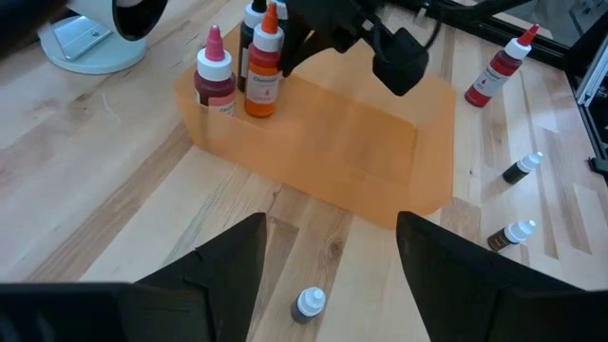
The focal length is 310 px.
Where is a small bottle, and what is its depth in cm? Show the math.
Location: (309, 304)
Edges: (300, 293), (316, 316)
Span in pixels = sqrt((316 - 300)^2 + (316 - 293)^2) = 28 px
Actual span ≈ 1.9 cm
Distance from the camera = focal length * actual span / span in pixels = 310 * 1.9 / 28 = 21.0 cm
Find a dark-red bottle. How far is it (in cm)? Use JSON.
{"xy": [214, 78], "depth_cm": 24.7}
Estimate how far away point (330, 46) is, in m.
0.259
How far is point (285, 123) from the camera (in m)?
0.356
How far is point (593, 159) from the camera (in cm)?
44.2
